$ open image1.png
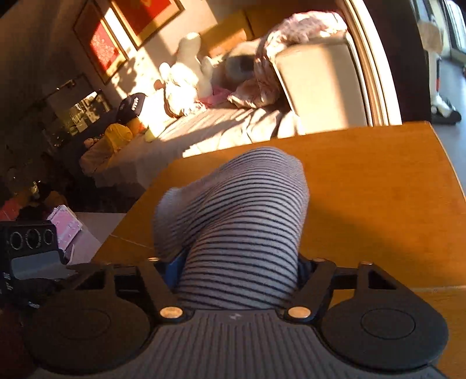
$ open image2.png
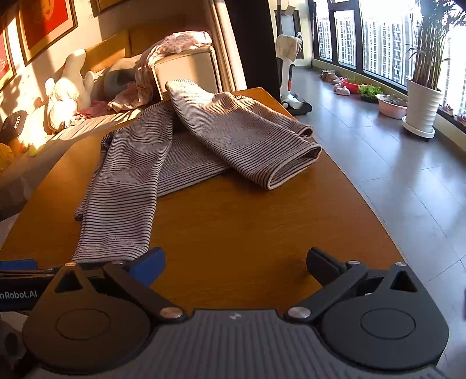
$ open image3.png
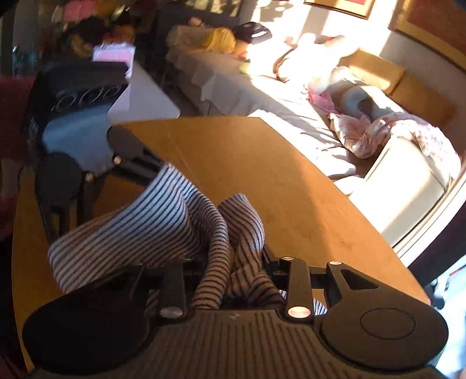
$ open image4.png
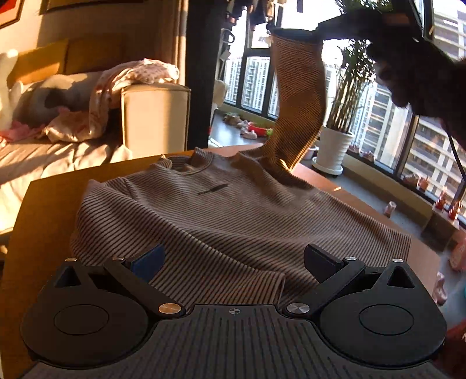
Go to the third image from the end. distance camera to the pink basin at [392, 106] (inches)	56
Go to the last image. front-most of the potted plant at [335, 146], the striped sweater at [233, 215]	striped sweater
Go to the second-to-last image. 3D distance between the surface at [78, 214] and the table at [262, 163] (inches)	12
